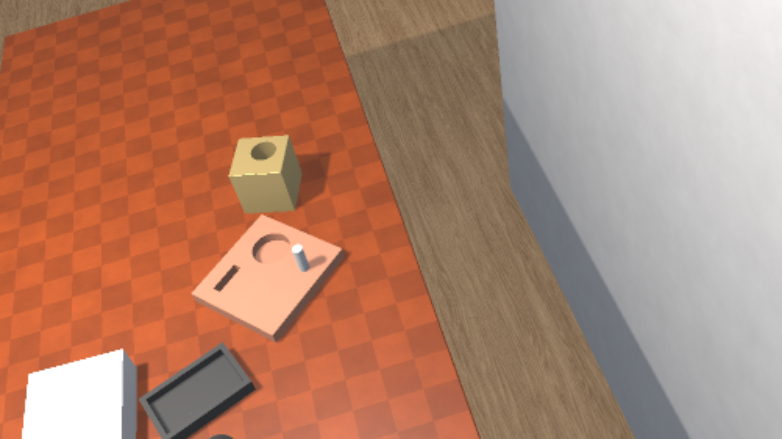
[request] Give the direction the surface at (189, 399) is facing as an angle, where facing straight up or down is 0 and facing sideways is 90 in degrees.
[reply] 0°
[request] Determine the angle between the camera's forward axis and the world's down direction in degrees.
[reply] 42°
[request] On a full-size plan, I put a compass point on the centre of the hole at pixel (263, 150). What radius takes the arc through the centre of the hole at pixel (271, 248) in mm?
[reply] 113 mm
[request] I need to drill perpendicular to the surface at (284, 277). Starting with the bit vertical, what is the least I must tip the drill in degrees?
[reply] 0°
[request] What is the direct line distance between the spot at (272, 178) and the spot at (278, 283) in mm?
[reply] 135 mm
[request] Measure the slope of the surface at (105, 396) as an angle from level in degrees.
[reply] 0°
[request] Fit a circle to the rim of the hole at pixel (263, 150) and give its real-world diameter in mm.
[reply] 33 mm
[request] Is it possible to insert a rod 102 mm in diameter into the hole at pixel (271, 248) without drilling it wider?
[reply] No
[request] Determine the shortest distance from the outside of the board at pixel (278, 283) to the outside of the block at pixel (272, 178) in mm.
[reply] 16 mm
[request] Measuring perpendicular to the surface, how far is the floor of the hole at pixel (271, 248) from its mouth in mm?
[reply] 14 mm
